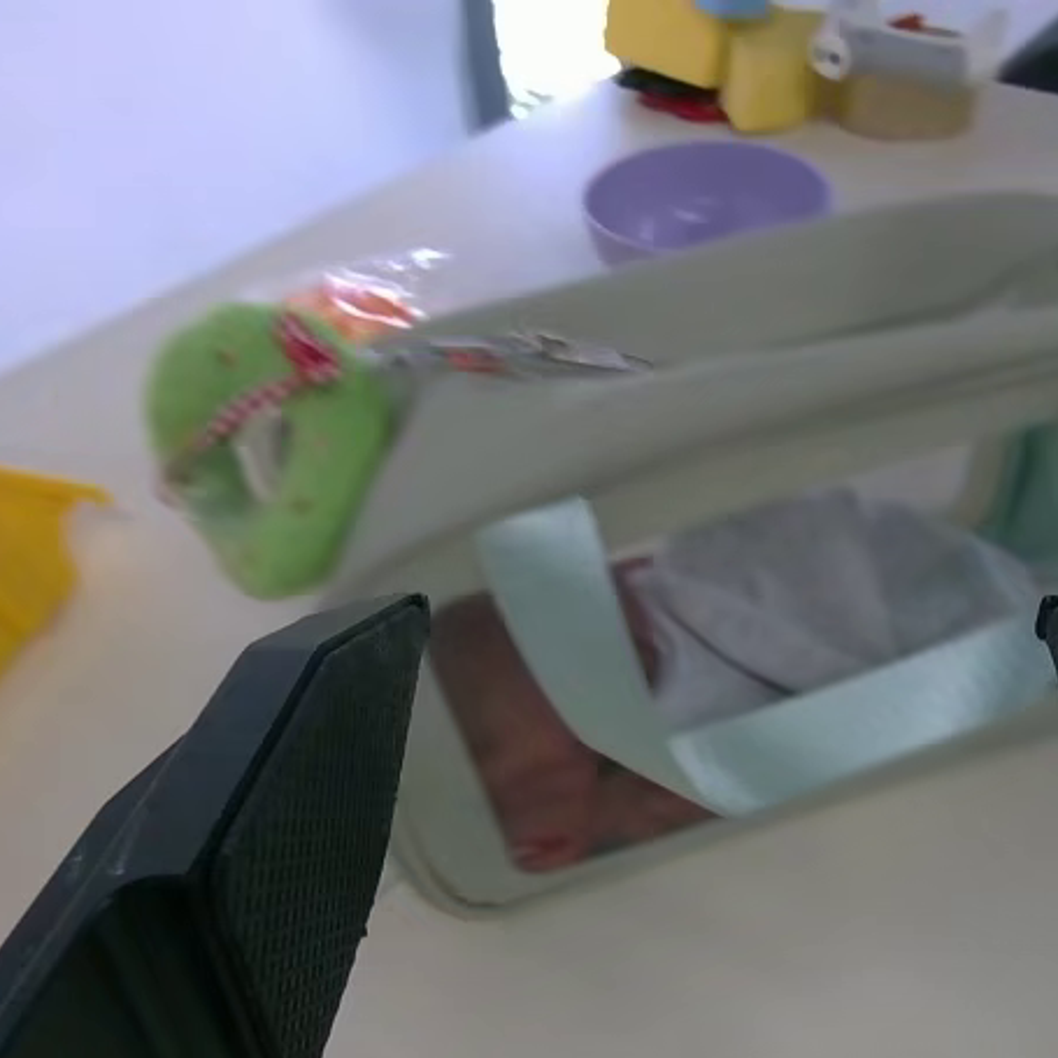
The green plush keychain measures 57 millimeters across.
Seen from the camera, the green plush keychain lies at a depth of 214 millimeters.
